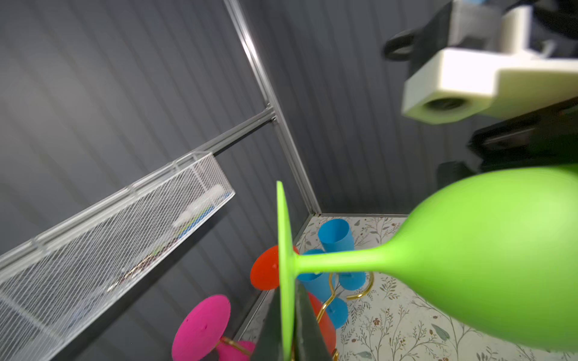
Estimate depth: the surface at [243, 221]. -> 25.8 in
What's the range from the camera to the surface at [172, 324]? -> 18.6 in
i need the depth for the surface at [358, 154] -> 28.1 in
Which is closest to the camera between the surface at [160, 202] and the surface at [161, 331]? -> the surface at [160, 202]
Tell me which of the surface at [244, 117] and the surface at [107, 306] is more distant from the lens. -> the surface at [244, 117]
